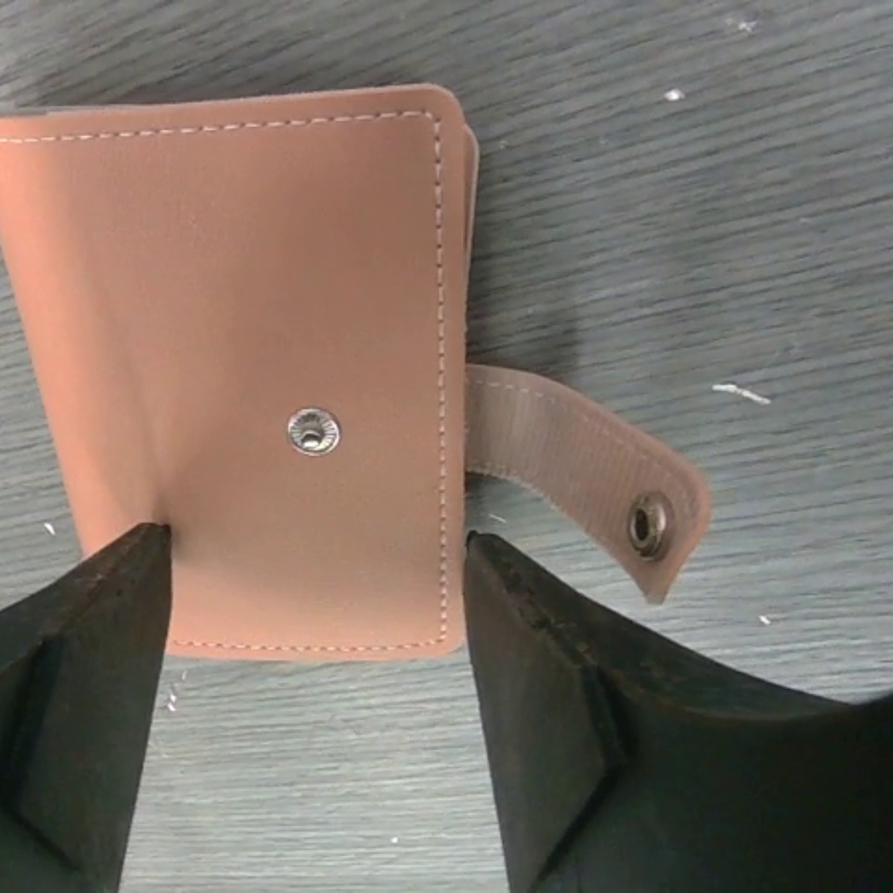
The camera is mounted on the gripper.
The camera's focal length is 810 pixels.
Measuring sideways from the card holder at (237,233), which edge of the frame, left or right, could a ruler reach only in the longest distance?

Right

If the card holder at (237,233) were pushed directly toward the centre of the photo, which way would it move in the image, left or right?

Right

